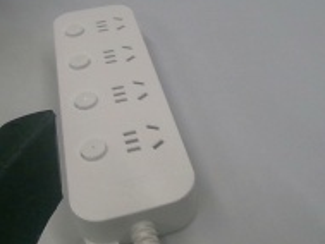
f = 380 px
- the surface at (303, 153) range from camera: 25cm
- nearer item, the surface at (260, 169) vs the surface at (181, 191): the surface at (181, 191)
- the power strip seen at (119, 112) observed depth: 24cm
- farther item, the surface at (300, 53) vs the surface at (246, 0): the surface at (246, 0)
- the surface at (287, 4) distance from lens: 38cm
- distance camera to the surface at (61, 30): 30cm
